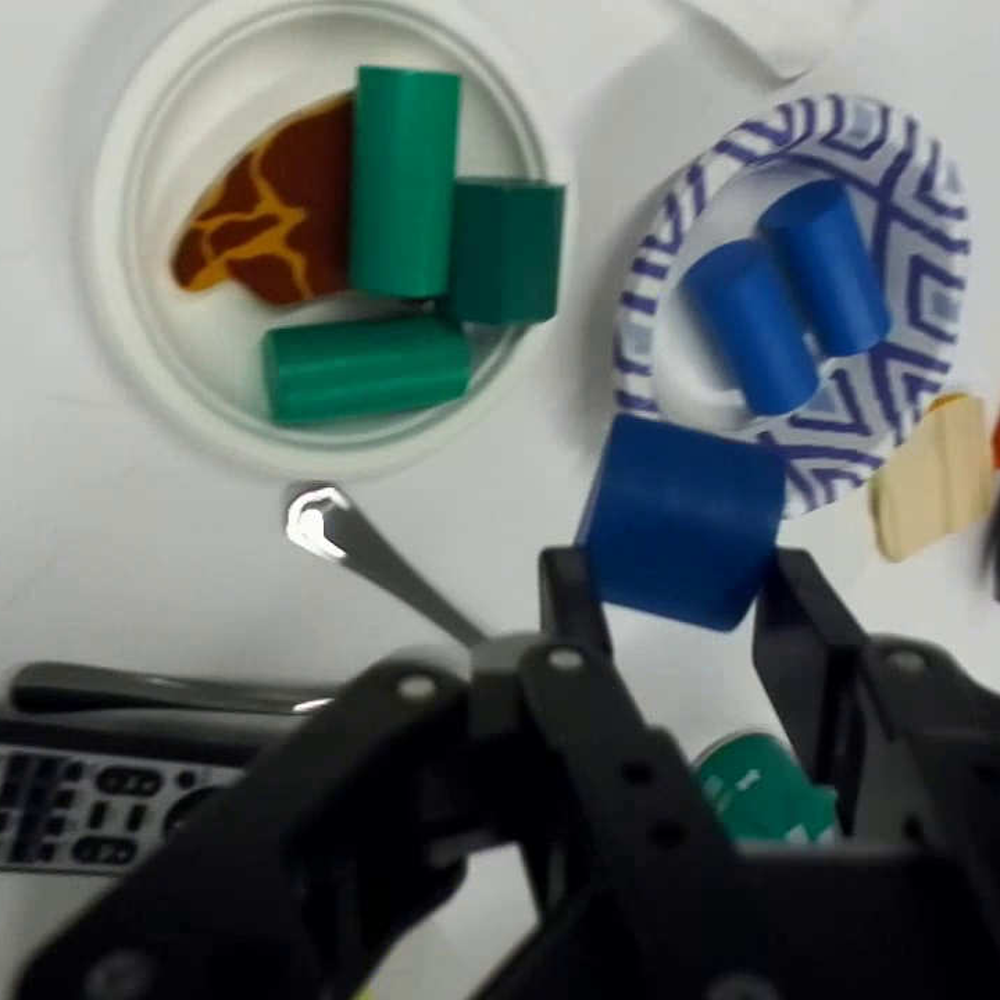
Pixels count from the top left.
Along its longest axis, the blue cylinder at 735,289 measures seven centimetres.
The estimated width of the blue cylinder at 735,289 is three centimetres.
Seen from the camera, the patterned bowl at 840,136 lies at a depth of thirty-three centimetres.
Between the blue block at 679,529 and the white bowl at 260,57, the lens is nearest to the blue block.
